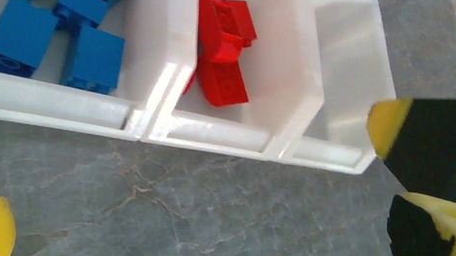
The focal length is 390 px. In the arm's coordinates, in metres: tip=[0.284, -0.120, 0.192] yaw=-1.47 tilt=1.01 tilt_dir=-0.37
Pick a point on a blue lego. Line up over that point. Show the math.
Blue lego: pixel (17, 46)
Spot straight below the gripper: (25, 228)
Error right in the picture ≈ -0.028 m
Error up in the picture ≈ 0.101 m
Picture right, in the arm's axes = (cos(yaw), sin(yaw)) = (cos(-1.47), sin(-1.47)) = (0.101, -0.995)
Picture up, in the arm's axes = (-sin(yaw), cos(yaw)) = (0.995, 0.101)
Move = error right × picture right + error up × picture up = -0.028 × (0.101, -0.995) + 0.101 × (0.995, 0.101) = (0.098, 0.038) m
New position = tip + move = (0.284, -0.120) + (0.098, 0.038) = (0.382, -0.082) m
Length of the move = √(0.098² + 0.038²) = 0.105 m
Lined up already (within 0.02 m)? 0.105 ≥ 0.02, so no
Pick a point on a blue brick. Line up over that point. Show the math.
Blue brick: pixel (93, 64)
Spot straight below the gripper: (25, 228)
Error right in the picture ≈ 0.019 m
Error up in the picture ≈ 0.101 m
Picture right, in the arm's axes = (cos(yaw), sin(yaw)) = (cos(-1.47), sin(-1.47)) = (0.101, -0.995)
Picture up, in the arm's axes = (-sin(yaw), cos(yaw)) = (0.995, 0.101)
Move = error right × picture right + error up × picture up = 0.019 × (0.101, -0.995) + 0.101 × (0.995, 0.101) = (0.102, -0.009) m
New position = tip + move = (0.284, -0.120) + (0.102, -0.009) = (0.386, -0.129) m
Length of the move = √(0.102² + (-0.009)²) = 0.102 m
Lined up already (within 0.02 m)? 0.102 ≥ 0.02, so no
